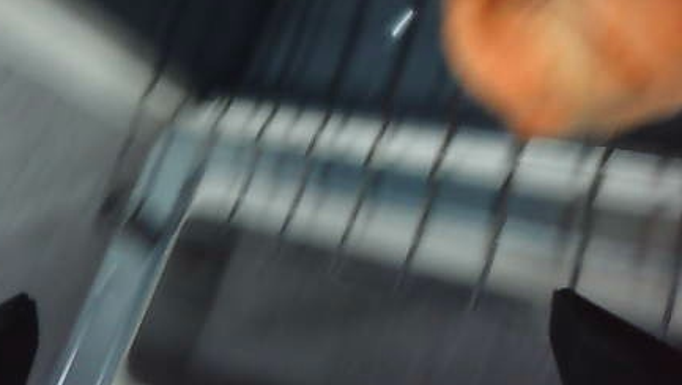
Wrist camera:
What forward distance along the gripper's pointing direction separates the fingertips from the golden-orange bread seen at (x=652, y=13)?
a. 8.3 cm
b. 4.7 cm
b. 4.7 cm
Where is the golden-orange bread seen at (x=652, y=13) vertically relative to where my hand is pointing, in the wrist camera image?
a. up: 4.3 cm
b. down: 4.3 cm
a. up: 4.3 cm
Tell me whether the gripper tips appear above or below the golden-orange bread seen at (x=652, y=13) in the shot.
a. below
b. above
a. below
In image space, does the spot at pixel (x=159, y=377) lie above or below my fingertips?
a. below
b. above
a. below
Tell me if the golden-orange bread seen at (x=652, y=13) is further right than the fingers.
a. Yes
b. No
a. Yes
